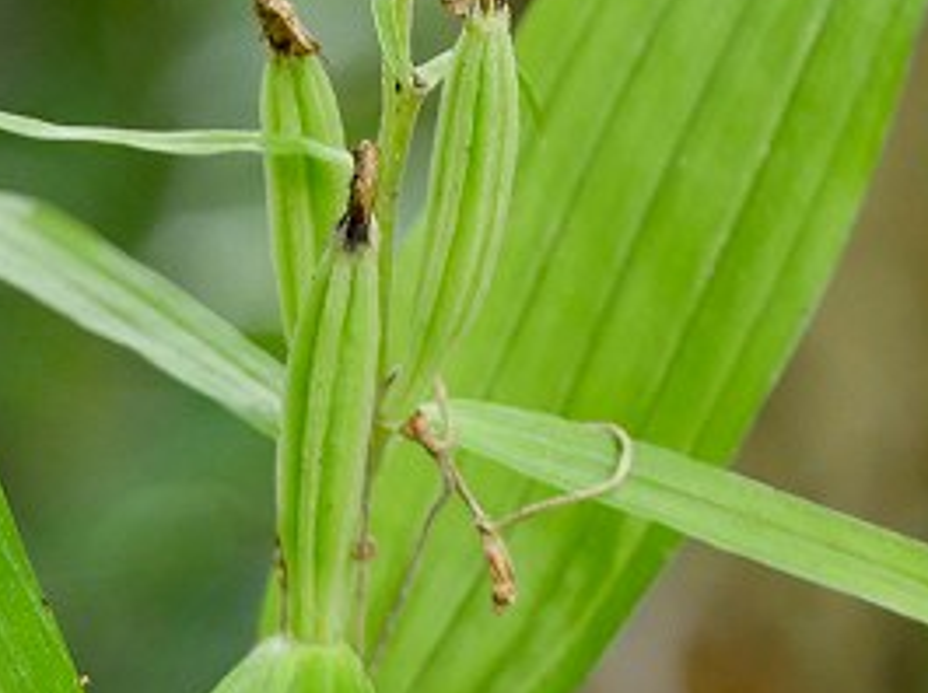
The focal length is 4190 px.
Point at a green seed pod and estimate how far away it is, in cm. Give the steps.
Position in the image: (330, 421)
Endpoints: (309, 638), (358, 145)
Span in pixels = √((358 − 309)² + (638 − 145)²) = 495 px
Real span ≈ 2.5 cm
Distance = focal length × real span ÷ span in pixels = 4190 × 2.5 ÷ 495 = 21.2 cm
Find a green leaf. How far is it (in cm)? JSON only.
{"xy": [120, 134], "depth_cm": 21.5}
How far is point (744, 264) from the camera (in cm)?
24.2
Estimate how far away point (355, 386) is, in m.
0.210
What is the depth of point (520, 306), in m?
0.245
